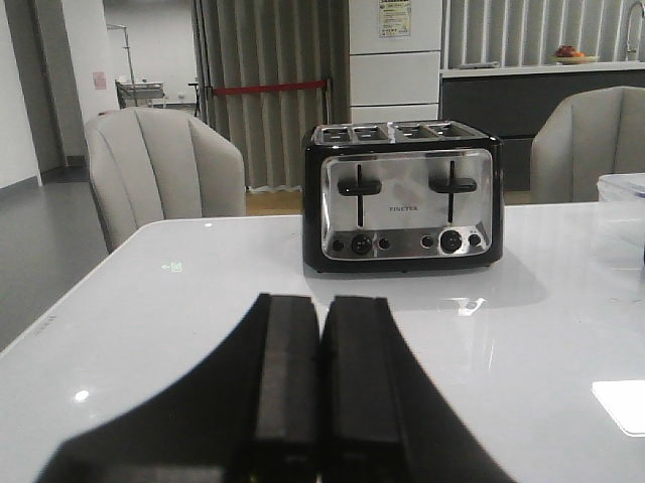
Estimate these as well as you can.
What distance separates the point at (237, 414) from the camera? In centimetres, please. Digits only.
7.1

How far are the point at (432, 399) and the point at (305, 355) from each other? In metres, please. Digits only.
0.024

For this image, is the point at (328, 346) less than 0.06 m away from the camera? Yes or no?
No

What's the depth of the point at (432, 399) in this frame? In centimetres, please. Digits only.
8.1

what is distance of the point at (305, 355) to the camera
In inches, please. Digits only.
3.6

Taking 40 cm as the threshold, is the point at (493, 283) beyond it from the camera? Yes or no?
Yes

